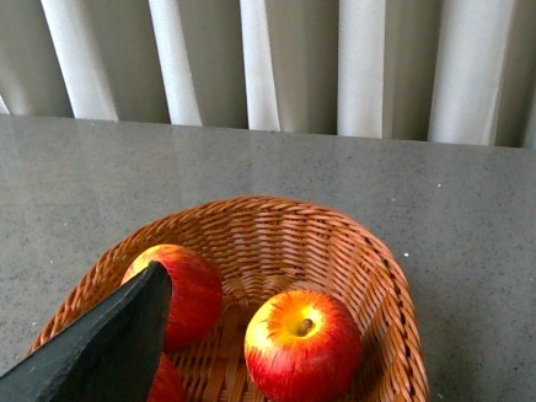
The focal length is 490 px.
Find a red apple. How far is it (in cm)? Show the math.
Position in the image: (303, 341)
Edges: (245, 350), (360, 350)
Apparent size = 360 - 245 = 115 px
Real size ≈ 7.0 cm
Distance from the camera = focal length · real size / apparent size = 490 · 7.0 / 115 = 29.8 cm
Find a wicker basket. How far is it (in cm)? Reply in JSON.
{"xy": [269, 244], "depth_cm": 43.4}
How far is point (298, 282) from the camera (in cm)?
42.5
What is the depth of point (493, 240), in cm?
49.8
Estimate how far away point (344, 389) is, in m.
0.30
